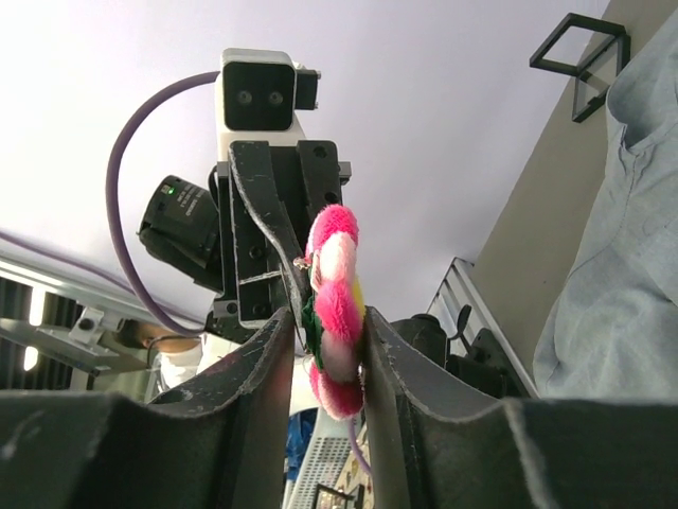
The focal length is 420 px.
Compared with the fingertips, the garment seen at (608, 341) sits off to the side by 20.5 centimetres right.
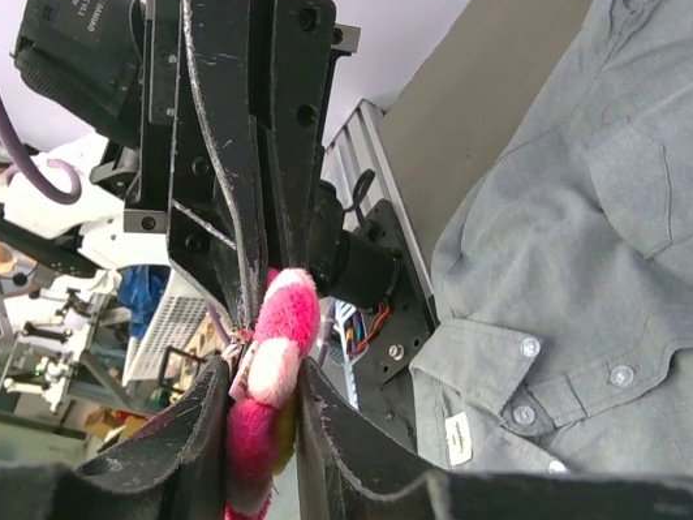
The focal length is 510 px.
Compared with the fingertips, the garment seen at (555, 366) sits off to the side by 17.0 centimetres right.
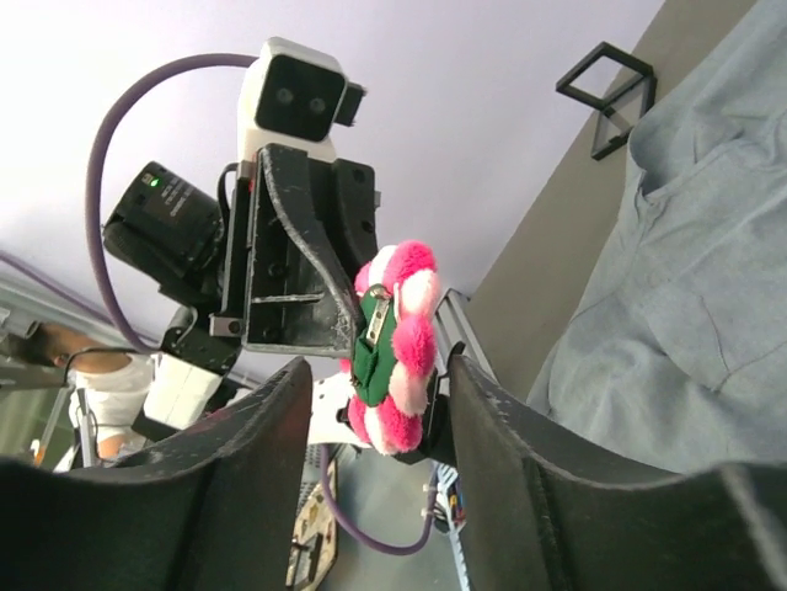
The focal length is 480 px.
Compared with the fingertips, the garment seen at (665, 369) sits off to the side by 18.3 centimetres right.
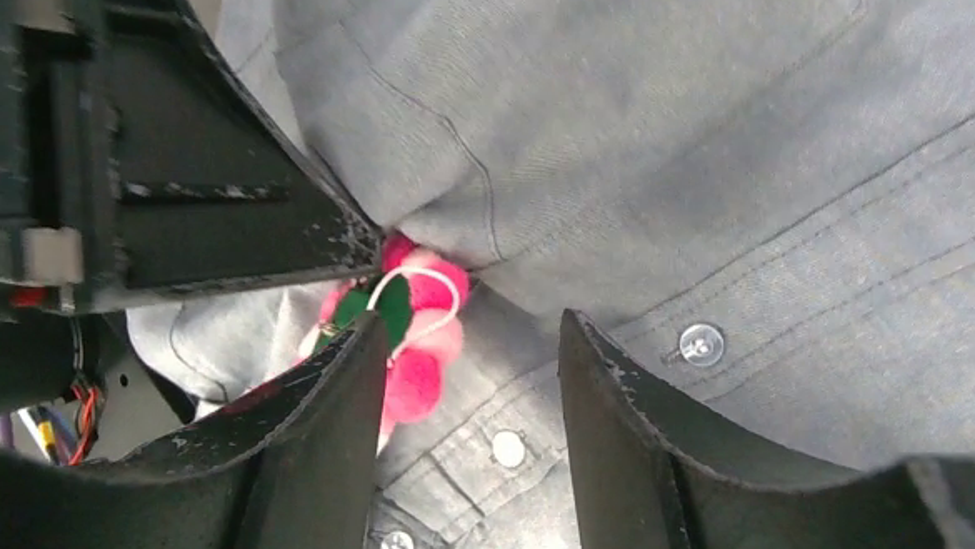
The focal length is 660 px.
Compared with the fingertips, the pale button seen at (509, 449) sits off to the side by 1.1 centimetres right.
